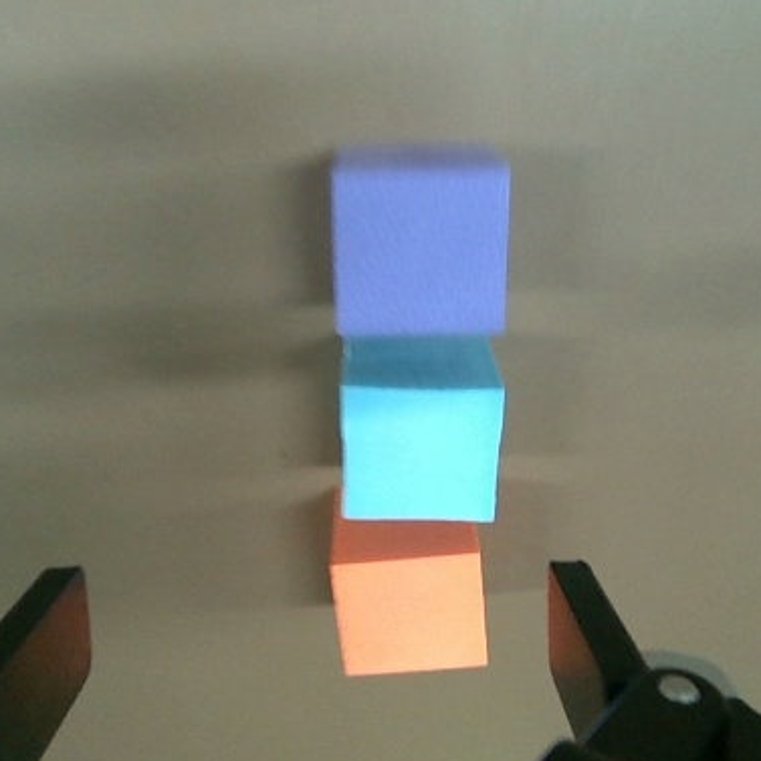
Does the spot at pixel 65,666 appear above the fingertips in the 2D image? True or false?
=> False.
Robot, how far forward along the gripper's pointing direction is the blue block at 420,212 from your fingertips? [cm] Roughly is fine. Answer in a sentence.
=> The axial distance from the jaws to the blue block at 420,212 is 10 centimetres.
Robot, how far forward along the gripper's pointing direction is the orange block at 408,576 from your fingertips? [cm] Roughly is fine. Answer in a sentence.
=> The axial distance from the jaws to the orange block at 408,576 is 15 centimetres.
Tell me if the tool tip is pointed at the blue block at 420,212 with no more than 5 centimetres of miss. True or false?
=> False.
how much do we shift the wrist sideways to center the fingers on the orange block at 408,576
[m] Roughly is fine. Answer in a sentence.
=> For the fingers to line up with the orange block at 408,576, the hand should shift 0.03 metres to the right.
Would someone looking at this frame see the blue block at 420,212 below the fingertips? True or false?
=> False.
